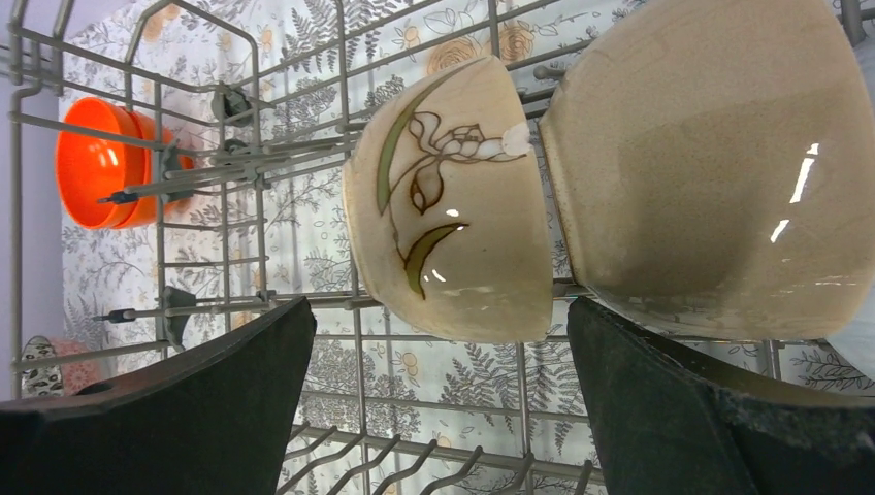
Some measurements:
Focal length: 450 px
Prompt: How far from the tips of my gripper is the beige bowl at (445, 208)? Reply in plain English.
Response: The distance separating the beige bowl at (445, 208) from the fingertips is 3.5 centimeters.

